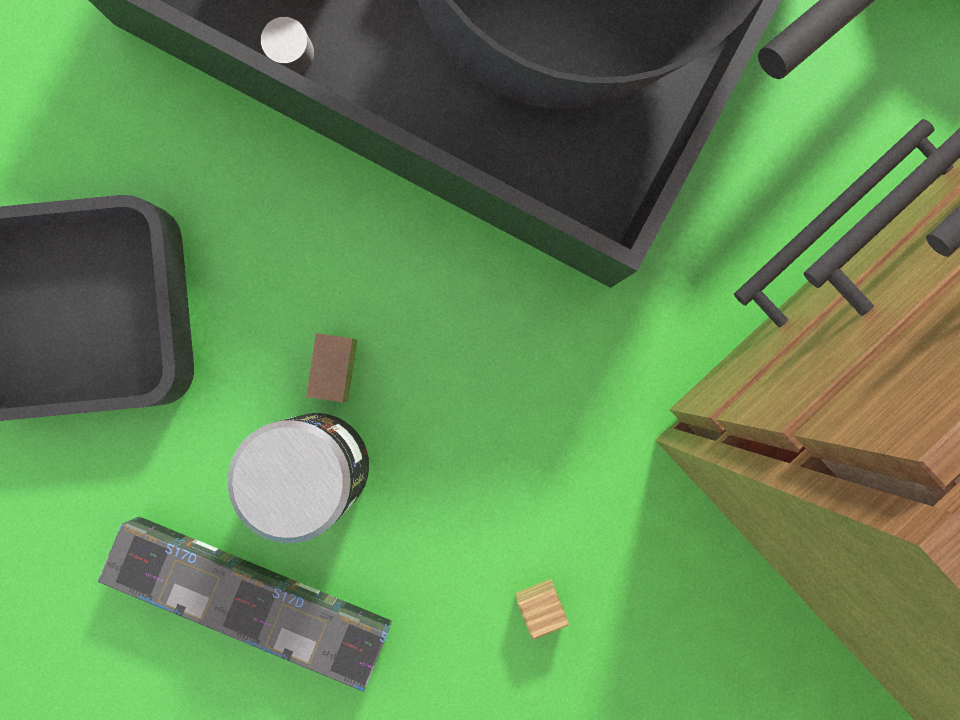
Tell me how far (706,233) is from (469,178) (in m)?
0.206

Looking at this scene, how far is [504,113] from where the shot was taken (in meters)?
0.701

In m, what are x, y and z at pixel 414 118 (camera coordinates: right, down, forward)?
(-0.046, -0.171, 0.701)

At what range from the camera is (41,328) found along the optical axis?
699 mm

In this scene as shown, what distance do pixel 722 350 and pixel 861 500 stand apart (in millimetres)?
372

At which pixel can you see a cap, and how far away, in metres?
(287, 44), 0.673 metres

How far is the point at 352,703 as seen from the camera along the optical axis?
70.0 cm

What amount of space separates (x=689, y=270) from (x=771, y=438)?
0.866ft

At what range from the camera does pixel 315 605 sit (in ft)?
2.179

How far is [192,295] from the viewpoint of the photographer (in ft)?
2.305

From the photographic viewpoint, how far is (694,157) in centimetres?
58.3

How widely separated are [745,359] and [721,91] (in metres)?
0.166

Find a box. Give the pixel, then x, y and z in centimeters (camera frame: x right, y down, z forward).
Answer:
[245, 601], at (-15.7, 16.2, 66.4)

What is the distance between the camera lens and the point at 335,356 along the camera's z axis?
673 mm

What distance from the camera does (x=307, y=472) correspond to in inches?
23.28

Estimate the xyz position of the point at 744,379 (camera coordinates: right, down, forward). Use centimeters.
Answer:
(15.5, 1.1, 57.9)

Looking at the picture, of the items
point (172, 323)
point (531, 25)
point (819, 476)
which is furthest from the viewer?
point (172, 323)

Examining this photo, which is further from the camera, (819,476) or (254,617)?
(254,617)

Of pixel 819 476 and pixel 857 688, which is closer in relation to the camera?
pixel 819 476
